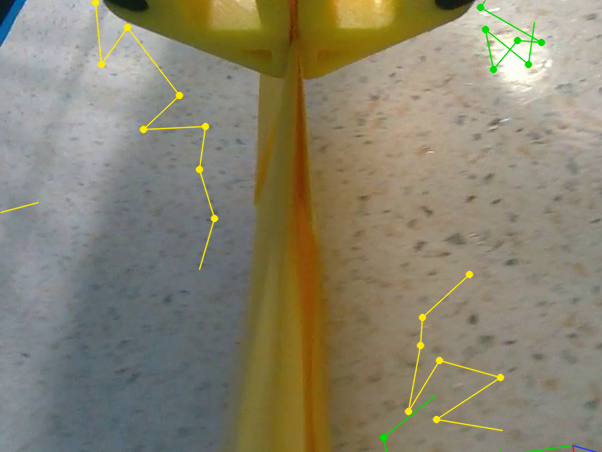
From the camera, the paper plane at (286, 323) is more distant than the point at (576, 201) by 32 millimeters.
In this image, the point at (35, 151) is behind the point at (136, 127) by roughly 64 millimeters.
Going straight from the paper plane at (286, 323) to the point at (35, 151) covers 247 millimeters.
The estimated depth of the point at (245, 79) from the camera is 190 millimeters.
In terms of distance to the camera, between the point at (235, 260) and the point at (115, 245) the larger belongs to the point at (115, 245).
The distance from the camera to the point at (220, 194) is 174 millimeters.
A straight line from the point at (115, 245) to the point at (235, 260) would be 78 millimeters long.
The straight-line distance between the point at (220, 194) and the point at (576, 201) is 121 millimeters.
